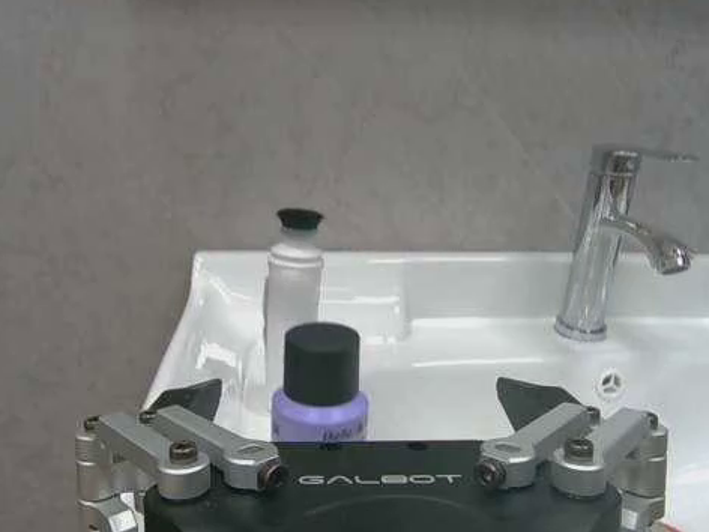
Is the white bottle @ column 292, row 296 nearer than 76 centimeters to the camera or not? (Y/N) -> Y
